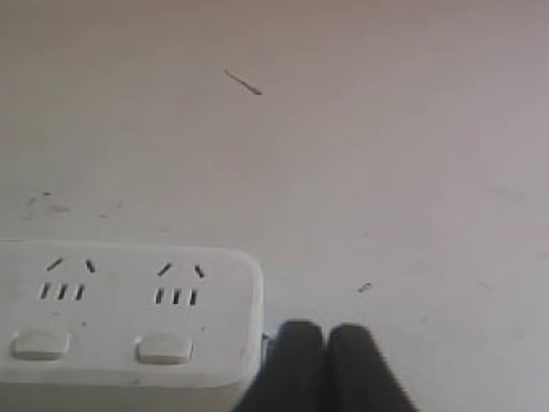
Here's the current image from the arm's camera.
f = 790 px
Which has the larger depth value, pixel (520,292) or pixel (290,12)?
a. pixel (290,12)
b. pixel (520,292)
a. pixel (290,12)
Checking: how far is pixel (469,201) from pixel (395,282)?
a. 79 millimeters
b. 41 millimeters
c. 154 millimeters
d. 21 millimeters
a. 79 millimeters
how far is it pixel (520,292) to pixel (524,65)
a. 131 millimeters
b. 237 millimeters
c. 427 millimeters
b. 237 millimeters
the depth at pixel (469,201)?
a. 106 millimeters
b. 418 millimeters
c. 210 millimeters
b. 418 millimeters
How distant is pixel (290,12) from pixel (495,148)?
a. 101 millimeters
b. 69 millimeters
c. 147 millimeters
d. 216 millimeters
d. 216 millimeters
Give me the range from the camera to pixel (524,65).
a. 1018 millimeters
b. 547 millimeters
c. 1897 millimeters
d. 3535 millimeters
b. 547 millimeters
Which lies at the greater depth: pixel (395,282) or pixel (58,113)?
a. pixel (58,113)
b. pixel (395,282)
a. pixel (58,113)
